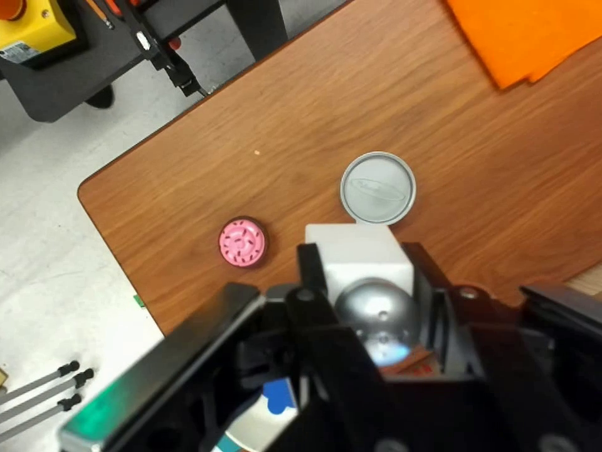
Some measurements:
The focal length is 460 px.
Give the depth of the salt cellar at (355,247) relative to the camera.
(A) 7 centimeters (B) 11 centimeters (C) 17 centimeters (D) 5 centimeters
(C)

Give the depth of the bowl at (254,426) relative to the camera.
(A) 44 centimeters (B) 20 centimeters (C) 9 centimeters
(A)

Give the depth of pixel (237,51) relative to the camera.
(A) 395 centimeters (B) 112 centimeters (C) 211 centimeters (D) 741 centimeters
(B)

